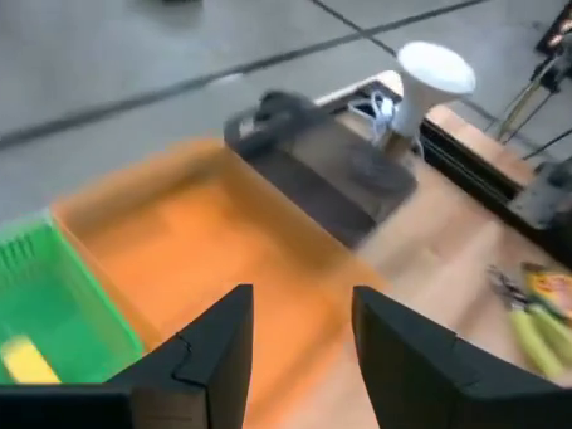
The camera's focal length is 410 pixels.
Only counting the approach direction, the green tray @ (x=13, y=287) is forward of the fingertip plane by 0.221 metres.
In the tool frame, the yellow eraser block is offset from the fingertips by 0.197 metres left, 0.150 metres down and 0.163 metres forward.
For the fingers to line up with the green tray, the hand should shift 0.235 metres left.
